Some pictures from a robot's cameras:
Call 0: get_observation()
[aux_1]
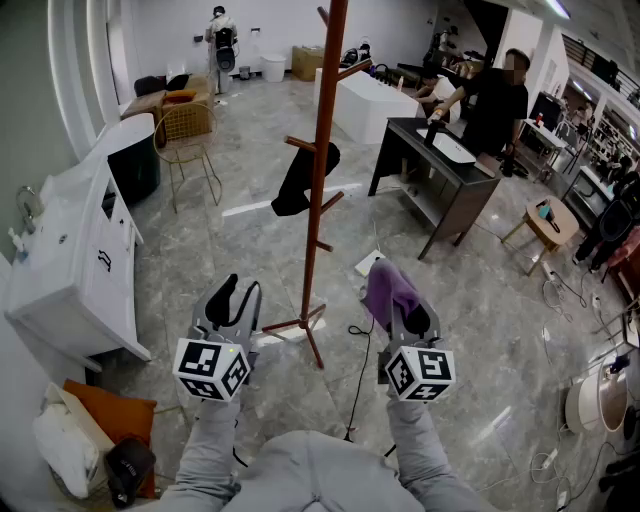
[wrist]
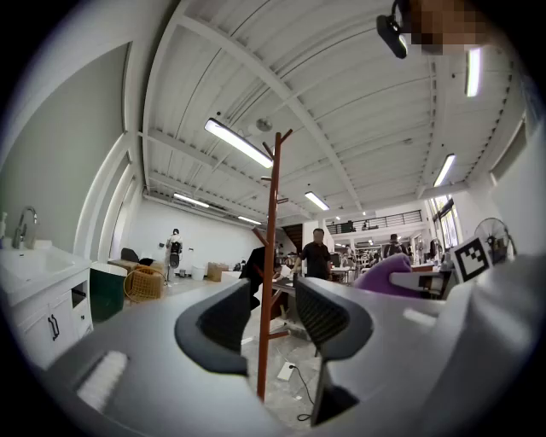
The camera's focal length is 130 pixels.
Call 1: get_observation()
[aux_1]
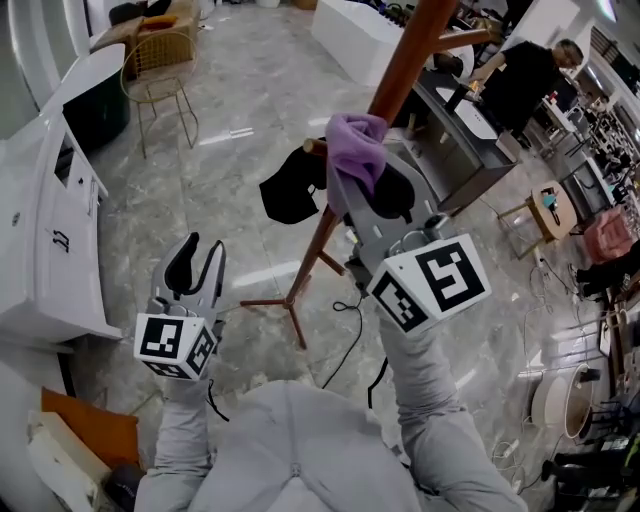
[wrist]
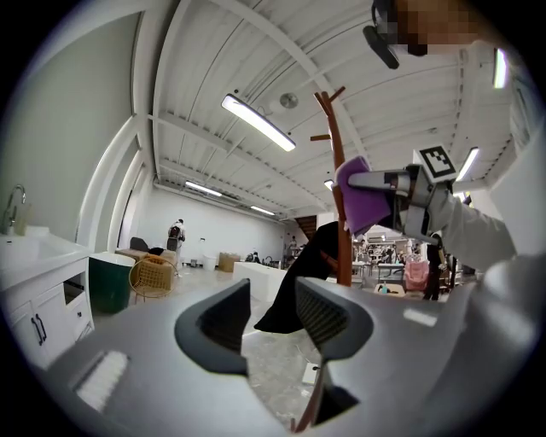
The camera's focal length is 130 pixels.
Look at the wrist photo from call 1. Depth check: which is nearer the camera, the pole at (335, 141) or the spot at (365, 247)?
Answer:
the pole at (335, 141)
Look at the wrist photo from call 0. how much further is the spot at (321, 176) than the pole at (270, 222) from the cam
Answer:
7.3 feet
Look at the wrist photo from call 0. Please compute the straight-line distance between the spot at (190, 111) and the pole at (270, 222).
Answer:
6.9 feet
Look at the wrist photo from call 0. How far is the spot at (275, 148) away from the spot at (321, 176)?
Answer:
7.9 feet
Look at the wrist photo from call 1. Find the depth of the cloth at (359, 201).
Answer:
0.7 feet
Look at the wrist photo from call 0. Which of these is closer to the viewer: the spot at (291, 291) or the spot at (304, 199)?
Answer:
the spot at (291, 291)
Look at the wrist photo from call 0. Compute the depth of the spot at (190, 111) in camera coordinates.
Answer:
4.3 feet
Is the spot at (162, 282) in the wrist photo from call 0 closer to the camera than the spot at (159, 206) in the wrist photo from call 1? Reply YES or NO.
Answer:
YES
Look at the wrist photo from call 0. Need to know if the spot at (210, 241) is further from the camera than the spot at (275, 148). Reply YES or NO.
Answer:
YES
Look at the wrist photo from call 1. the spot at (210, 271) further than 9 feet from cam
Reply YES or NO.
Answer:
YES
